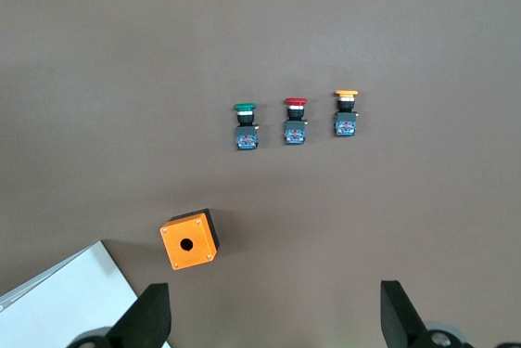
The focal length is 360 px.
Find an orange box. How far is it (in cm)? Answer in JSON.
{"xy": [190, 238], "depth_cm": 60.5}
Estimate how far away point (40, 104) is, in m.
0.630
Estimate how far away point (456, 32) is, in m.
0.629
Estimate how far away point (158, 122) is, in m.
0.640
